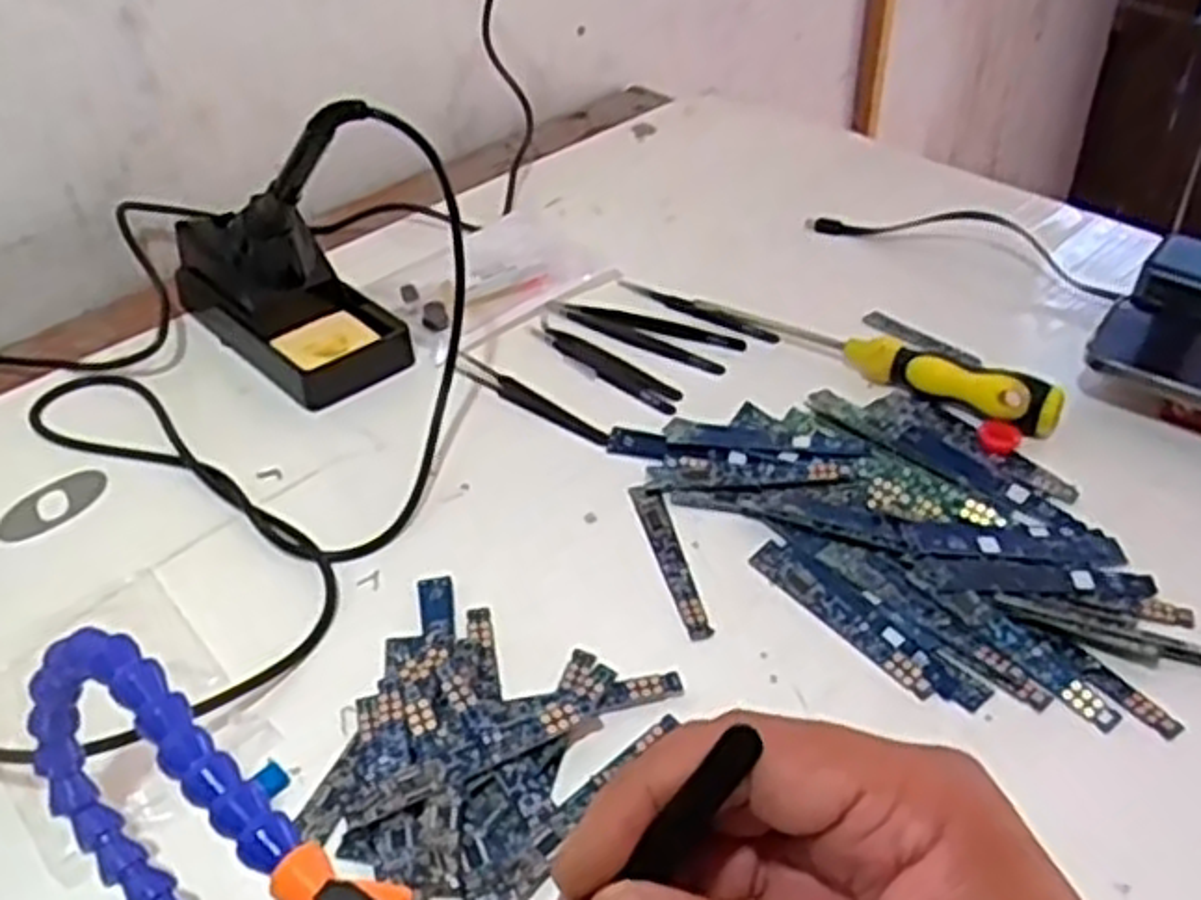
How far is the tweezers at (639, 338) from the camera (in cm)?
65.9
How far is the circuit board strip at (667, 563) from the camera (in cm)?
51.2
